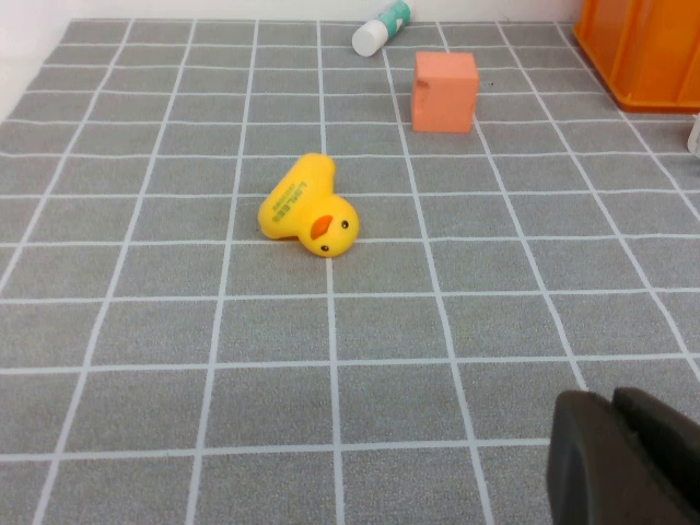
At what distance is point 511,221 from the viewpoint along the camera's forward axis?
34.5 cm

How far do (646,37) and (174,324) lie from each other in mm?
334

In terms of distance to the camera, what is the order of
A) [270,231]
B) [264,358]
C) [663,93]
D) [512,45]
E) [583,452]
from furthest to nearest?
[512,45]
[663,93]
[270,231]
[264,358]
[583,452]

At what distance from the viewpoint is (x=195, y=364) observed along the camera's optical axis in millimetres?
271

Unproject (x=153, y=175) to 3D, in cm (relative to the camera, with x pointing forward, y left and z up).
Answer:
(37.2, 10.7, 5.7)

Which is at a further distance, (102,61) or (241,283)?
(102,61)

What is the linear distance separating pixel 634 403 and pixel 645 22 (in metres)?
0.383

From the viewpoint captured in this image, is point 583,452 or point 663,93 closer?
point 583,452

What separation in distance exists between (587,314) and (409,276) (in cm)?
8.1

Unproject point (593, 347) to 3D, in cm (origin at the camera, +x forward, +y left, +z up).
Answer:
(28.1, -10.4, -2.9)

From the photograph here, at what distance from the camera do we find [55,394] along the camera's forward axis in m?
0.259

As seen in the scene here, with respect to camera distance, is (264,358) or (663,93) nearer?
(264,358)

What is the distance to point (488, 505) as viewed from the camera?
8.90 inches

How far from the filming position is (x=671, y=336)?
28.6cm

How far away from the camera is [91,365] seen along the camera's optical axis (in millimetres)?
269

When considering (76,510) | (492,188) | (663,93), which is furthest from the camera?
(663,93)

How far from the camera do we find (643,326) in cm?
29.0

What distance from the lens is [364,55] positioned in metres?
0.496

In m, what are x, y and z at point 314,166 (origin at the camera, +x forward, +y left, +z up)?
(0.315, 0.015, 0.053)

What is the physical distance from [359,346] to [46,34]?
0.429m

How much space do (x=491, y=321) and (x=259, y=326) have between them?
0.332 ft

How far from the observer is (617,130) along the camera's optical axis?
1.372 ft

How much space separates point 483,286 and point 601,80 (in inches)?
9.66
